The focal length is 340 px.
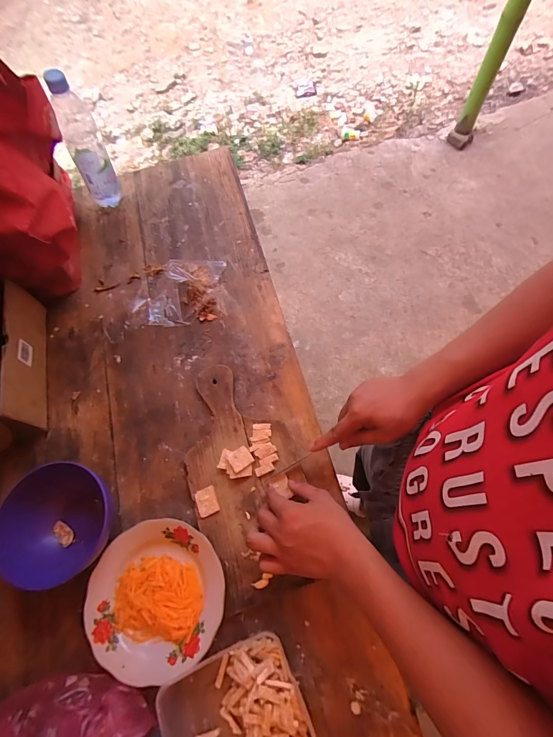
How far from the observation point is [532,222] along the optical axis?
160.4 cm

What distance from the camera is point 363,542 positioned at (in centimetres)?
38.5

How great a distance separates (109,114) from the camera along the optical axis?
1900mm

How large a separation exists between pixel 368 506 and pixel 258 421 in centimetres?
21.8

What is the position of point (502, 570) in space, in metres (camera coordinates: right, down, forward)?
(0.153, 0.137, 0.230)

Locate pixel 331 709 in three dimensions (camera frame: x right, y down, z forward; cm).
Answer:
(6.7, 41.6, 41.4)

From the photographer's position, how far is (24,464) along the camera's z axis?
1.774ft

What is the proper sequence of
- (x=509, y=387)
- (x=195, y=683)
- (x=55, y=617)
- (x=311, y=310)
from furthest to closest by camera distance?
(x=311, y=310) → (x=55, y=617) → (x=195, y=683) → (x=509, y=387)

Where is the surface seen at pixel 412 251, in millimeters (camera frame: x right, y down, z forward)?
(640, -552, 1594)

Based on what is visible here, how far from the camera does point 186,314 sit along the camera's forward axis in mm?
617

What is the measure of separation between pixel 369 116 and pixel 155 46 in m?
1.335

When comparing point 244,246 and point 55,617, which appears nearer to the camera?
point 55,617

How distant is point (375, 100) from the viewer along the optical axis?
2.002 metres

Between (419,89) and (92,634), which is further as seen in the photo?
(419,89)

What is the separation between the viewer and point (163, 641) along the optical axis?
444 mm

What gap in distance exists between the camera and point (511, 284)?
151.8cm

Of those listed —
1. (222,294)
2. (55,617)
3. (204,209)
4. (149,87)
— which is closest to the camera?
(55,617)

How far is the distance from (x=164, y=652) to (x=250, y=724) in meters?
0.130

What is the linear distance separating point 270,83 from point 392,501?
8.230 feet

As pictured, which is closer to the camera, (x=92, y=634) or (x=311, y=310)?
(x=92, y=634)

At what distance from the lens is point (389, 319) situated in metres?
1.470

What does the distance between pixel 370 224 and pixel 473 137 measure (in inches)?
28.40

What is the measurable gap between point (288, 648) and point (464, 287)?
4.990 ft
